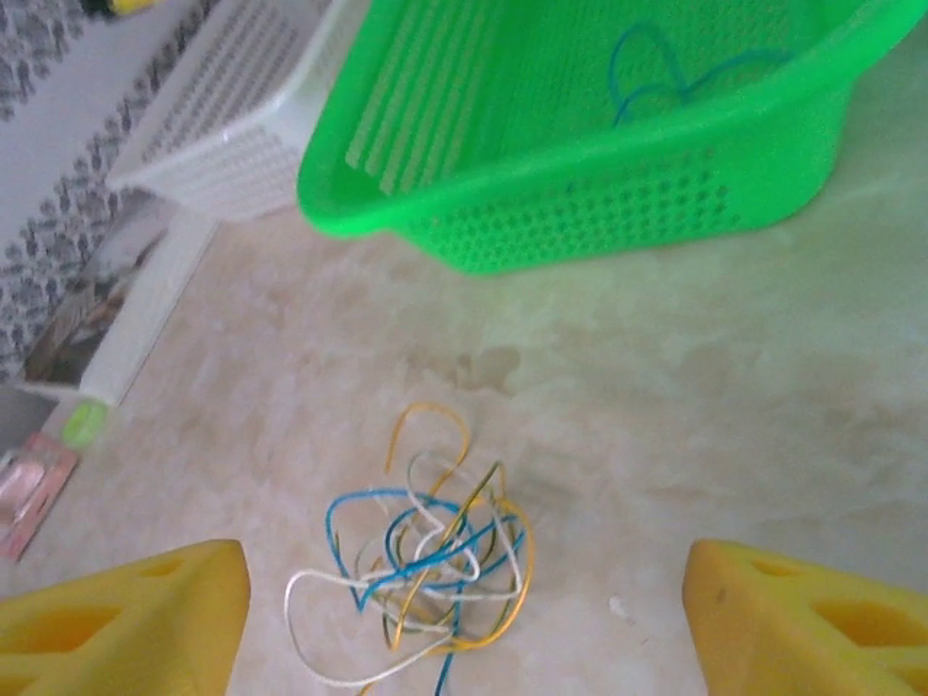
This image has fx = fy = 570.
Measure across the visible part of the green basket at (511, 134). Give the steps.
Real size ≈ 23.9 cm
Edges: (313, 136), (838, 136)
Apparent size = 838 - 313 = 525 px
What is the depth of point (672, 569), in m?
0.199
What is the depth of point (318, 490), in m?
0.315
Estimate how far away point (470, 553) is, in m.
0.232
